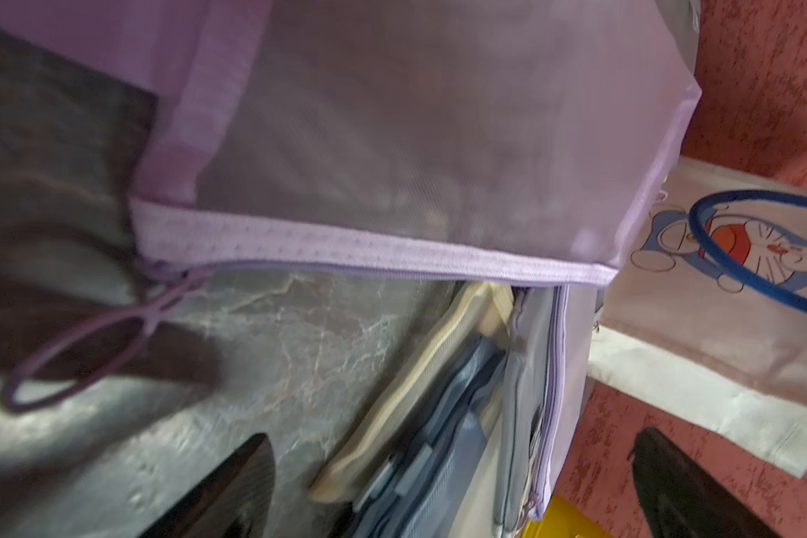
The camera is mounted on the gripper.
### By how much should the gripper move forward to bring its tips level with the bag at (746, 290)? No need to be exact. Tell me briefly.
10 inches ahead.

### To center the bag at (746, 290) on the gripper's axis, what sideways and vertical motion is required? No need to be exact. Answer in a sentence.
The gripper should go 12 inches to the right and 5 inches down.

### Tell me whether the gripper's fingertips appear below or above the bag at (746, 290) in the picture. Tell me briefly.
In the picture, the gripper's fingertips are below the bag at (746, 290).

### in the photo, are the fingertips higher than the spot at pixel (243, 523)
Yes.

